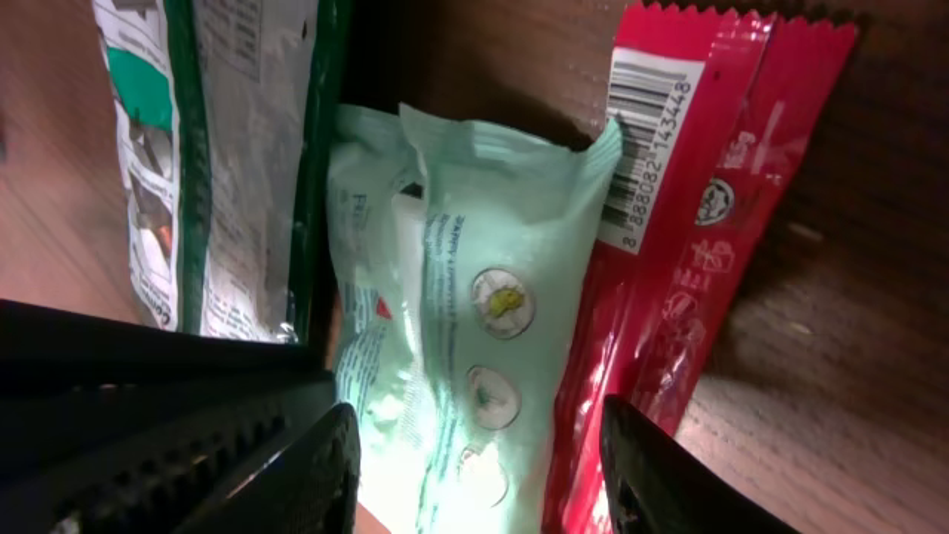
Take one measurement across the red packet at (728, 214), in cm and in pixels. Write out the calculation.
True size ≈ 1.1 cm
Opposite edges: (702, 203), (763, 230)
Apparent size = √((763 − 702)² + (230 − 203)²) = 67 px
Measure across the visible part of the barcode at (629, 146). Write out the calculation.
True size ≈ 3.3 cm
Opposite edges: (599, 238), (659, 57)
Apparent size = √((659 − 599)² + (238 − 57)²) = 191 px
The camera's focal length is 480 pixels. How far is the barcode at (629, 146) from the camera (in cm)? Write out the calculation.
Distance = focal length × true size / apparent size = 480 × 3.3 / 191 = 8.3 cm
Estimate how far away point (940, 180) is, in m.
0.070
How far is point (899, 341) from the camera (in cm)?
7.8
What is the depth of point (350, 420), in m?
0.092
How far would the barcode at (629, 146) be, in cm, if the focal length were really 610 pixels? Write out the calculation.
Distance = focal length × true size / apparent size = 610 × 3.3 / 191 = 10.5 cm
